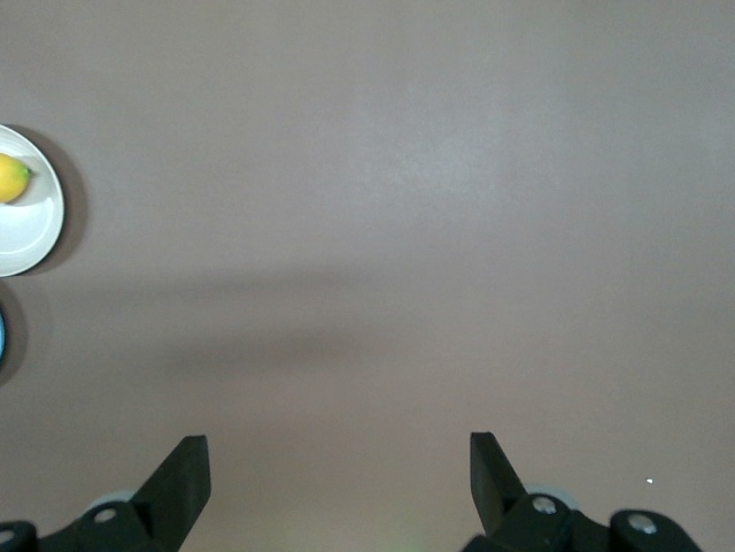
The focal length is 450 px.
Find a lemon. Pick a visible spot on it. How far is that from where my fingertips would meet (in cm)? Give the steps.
Where the fingertips would meet: at (341, 439), depth ≈ 16.4 cm
Lemon: at (9, 177), depth ≈ 53.8 cm
Ahead = object depth - fingertip depth = 53.8 - 16.4 = 37.4 cm
Right of the fingertips ≈ -43.0 cm
Down from the fingertips ≈ -18.2 cm
Distance = √(ahead² + right² + down²) = √(37.4² + (-43.0)² + (-18.2)²) = 59.8 cm
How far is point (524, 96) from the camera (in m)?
0.567
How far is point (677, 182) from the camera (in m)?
0.588
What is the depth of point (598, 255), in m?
0.604
